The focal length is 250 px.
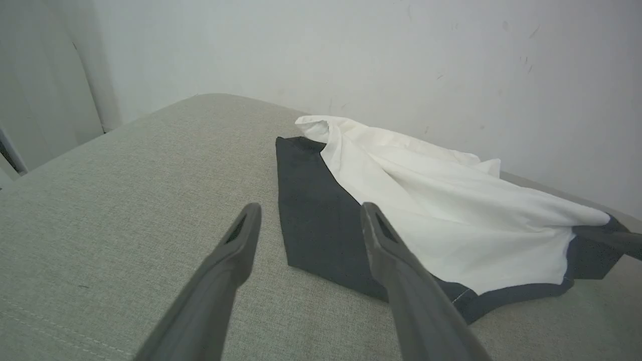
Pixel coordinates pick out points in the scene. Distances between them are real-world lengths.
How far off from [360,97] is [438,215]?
453mm

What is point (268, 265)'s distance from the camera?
8.55 inches

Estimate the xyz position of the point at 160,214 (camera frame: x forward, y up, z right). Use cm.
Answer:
(23.5, -3.8, -15.1)

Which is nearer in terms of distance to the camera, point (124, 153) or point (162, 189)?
point (162, 189)

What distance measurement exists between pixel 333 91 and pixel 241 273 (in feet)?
2.063

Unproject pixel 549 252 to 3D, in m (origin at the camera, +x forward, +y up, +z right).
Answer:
(0.239, -0.079, 0.236)

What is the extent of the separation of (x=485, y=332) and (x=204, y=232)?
26.3 centimetres

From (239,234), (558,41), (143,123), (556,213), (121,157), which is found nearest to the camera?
(239,234)

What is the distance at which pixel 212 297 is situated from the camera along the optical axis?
0.065 m

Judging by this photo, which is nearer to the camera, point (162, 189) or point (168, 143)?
point (162, 189)

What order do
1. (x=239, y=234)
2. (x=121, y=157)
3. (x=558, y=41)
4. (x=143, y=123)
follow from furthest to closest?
1. (x=558, y=41)
2. (x=143, y=123)
3. (x=121, y=157)
4. (x=239, y=234)

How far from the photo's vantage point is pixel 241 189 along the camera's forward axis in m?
0.277

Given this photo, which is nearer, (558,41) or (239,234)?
(239,234)

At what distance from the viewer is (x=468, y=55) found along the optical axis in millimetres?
539

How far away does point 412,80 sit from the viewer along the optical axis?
0.595 metres

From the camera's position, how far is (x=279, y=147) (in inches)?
13.23

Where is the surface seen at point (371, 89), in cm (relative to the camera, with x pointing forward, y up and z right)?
(62.9, 21.7, 13.7)

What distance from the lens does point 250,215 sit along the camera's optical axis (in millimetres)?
95

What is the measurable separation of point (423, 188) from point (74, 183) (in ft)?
1.232

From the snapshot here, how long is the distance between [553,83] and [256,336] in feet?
2.457

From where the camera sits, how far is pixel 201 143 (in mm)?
339

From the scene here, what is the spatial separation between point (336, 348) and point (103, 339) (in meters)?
0.167

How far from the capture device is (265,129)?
0.410 m
